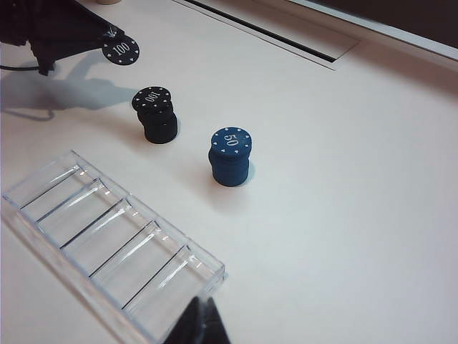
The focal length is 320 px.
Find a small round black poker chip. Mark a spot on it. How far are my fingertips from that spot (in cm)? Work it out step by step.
Where the fingertips would meet: at (202, 297), depth ≈ 9.6 cm
Small round black poker chip: at (122, 51), depth ≈ 36.2 cm
Ahead = object depth − fingertip depth = 36.2 − 9.6 = 26.6 cm
Right of the fingertips ≈ -11.4 cm
Down from the fingertips ≈ -16.9 cm
Straight-line distance = √(ahead² + right² + down²) = √(26.6² + (-11.4)² + (-16.9)²) = 33.5 cm
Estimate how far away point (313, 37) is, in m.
0.557
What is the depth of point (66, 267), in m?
0.283
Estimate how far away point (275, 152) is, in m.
0.378
